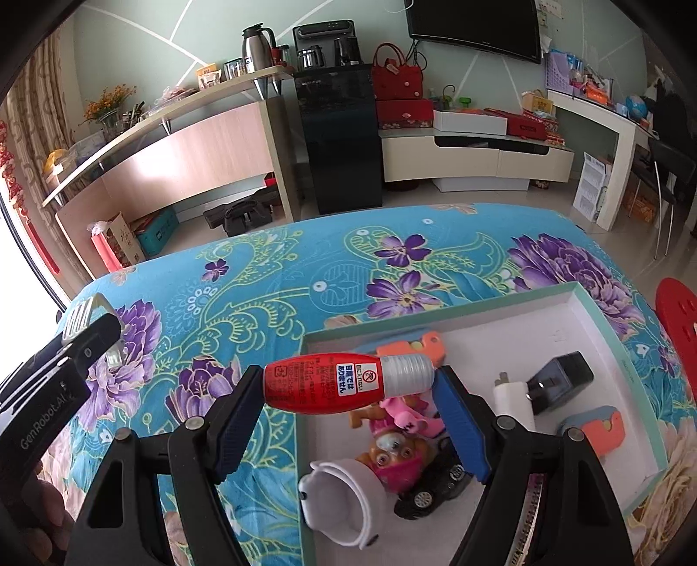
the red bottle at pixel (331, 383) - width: 2.5 centimetres.
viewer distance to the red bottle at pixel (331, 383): 10.7 centimetres.
